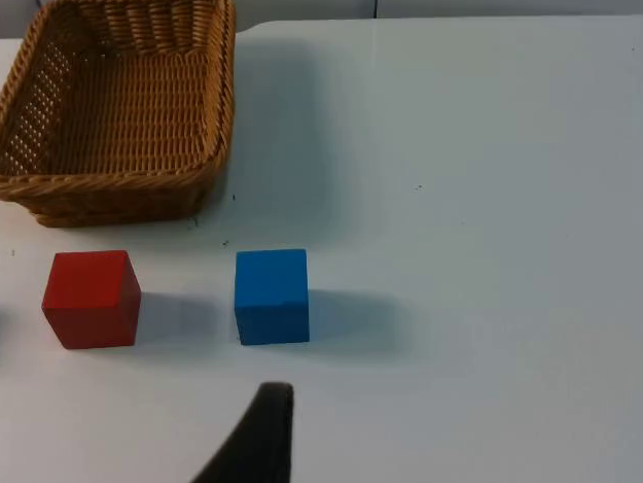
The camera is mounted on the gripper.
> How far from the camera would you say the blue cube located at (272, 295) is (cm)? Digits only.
42.1
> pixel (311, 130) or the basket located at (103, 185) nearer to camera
basket located at (103, 185)
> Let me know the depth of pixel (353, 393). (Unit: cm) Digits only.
42.6
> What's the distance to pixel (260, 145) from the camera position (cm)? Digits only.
60.2
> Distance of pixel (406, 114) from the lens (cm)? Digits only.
63.2
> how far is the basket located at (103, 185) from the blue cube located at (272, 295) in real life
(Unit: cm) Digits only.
15.6
